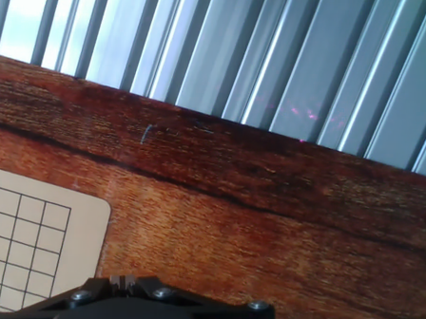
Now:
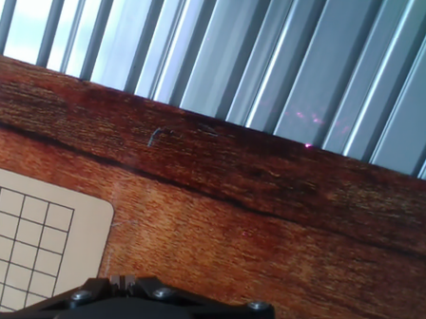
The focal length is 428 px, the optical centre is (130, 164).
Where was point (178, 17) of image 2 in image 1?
[173, 14]
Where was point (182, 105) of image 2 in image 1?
[177, 103]
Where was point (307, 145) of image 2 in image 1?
[302, 141]
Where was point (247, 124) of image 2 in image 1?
[243, 121]
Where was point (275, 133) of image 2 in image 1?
[270, 129]
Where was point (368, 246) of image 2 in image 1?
[363, 240]
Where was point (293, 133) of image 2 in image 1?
[288, 129]
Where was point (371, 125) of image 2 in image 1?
[365, 121]
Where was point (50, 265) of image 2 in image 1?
[48, 264]
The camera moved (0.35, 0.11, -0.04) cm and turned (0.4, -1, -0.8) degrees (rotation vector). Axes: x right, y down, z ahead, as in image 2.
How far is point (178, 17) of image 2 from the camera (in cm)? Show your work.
Match in image 1: (173, 14)
Lens distortion: small
Corrected for the turn = (173, 14) rotated by (-0.4, 1, 0.8) degrees = (183, 18)
Disparity in x = 183 - 178 = 5 px, too small to triangulate
Depth by eye: about 35.0 cm
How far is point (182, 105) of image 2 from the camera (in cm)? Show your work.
Match in image 1: (177, 103)
Lens distortion: small
Corrected for the turn = (177, 103) rotated by (-0.4, 1, 0.8) degrees = (185, 107)
Disparity in x = 185 - 182 = 3 px, too small to triangulate
Depth by eye: about 36.0 cm
